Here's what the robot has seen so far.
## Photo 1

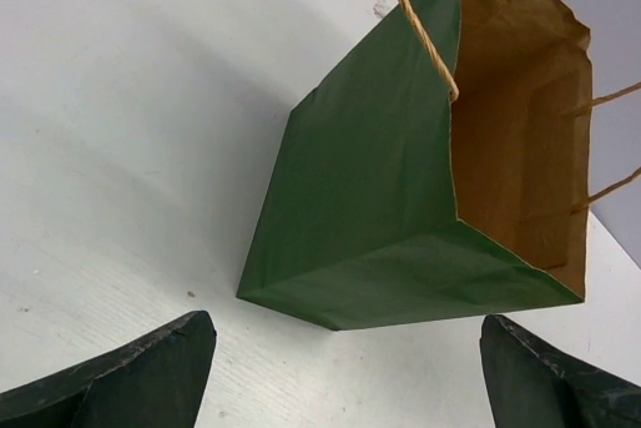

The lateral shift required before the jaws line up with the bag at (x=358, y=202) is 0.2 cm to the right.
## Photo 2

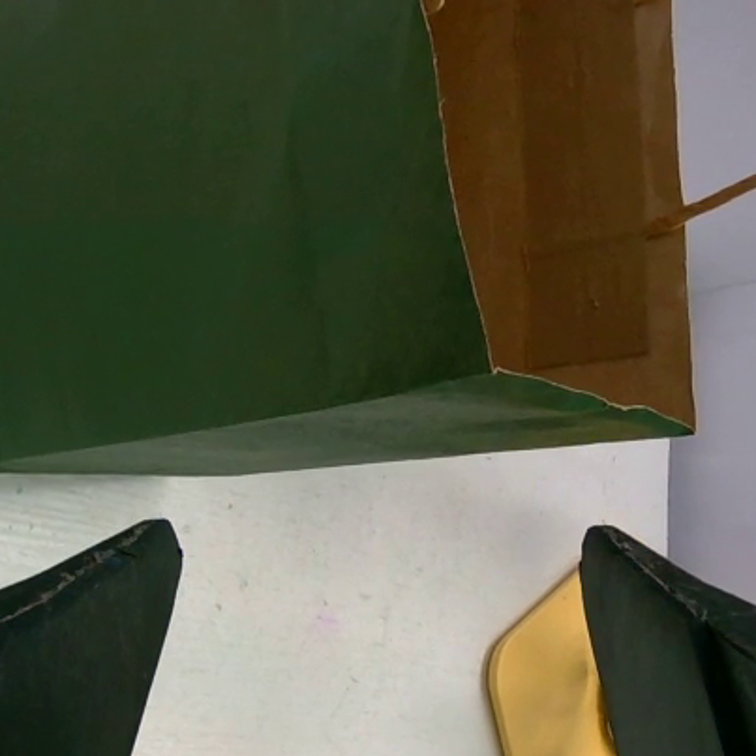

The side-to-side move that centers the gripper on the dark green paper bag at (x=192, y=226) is 4.8 cm to the left.
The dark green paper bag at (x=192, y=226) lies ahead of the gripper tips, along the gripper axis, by 8.0 cm.
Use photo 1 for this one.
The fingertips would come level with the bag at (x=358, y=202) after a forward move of 14.4 cm.
